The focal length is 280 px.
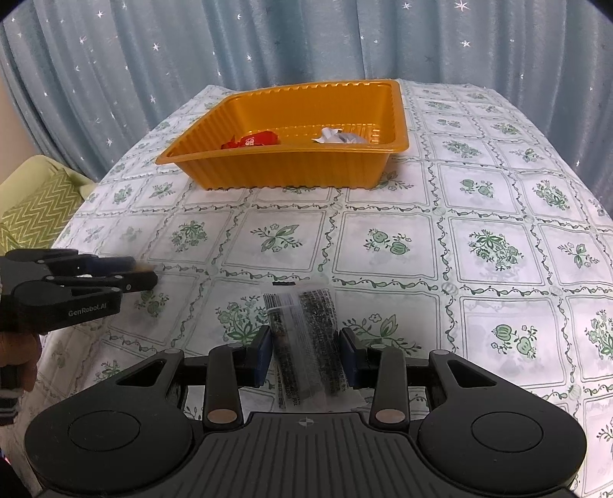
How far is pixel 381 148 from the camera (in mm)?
216

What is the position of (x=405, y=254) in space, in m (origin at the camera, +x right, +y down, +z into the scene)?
(0.082, -0.009, 0.225)

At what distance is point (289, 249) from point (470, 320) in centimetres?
16.0

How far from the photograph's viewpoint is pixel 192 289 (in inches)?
9.47

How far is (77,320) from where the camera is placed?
0.477 ft

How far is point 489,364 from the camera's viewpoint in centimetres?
15.3

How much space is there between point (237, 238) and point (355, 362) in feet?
0.665

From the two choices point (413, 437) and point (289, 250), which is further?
point (289, 250)

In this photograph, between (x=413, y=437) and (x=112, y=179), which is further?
(x=112, y=179)

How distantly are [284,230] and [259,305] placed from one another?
0.082 meters

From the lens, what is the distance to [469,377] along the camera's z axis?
2.78 inches

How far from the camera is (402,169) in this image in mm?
298

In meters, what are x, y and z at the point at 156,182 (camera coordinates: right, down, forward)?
(-0.228, -0.126, 0.384)

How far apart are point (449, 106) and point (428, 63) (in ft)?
0.869

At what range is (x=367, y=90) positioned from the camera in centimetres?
34.5

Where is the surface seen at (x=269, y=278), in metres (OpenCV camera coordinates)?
(-0.030, 0.011, 0.234)

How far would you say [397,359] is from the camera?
0.084 meters

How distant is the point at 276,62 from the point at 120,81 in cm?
51.9

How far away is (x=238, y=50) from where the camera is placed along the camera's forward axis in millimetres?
598

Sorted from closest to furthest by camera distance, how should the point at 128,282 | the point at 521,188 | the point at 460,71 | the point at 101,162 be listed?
the point at 128,282 < the point at 521,188 < the point at 460,71 < the point at 101,162

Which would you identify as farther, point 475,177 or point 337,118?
point 337,118

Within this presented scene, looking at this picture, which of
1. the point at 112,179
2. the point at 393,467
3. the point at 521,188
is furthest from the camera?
the point at 112,179

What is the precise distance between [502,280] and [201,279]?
257 millimetres
